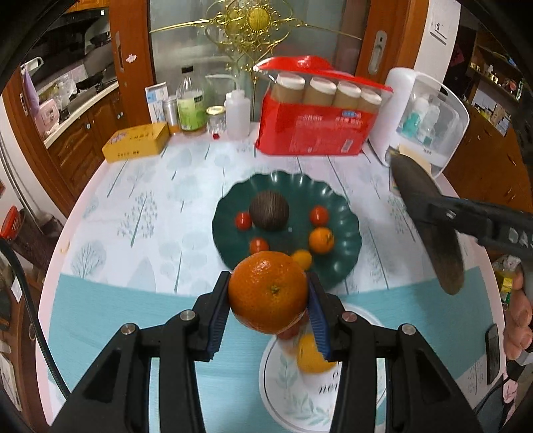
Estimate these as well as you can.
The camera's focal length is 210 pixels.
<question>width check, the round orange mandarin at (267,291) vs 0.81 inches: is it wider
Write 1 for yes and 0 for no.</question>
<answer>1</answer>
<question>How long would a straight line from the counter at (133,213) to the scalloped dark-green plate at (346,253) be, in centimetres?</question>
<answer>39.1</answer>
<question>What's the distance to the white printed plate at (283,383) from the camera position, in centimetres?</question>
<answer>20.4</answer>
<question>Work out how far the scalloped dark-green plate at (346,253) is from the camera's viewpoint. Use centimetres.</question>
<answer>30.5</answer>
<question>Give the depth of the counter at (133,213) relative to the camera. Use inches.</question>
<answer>13.3</answer>
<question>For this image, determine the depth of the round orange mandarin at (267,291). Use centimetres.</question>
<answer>9.4</answer>
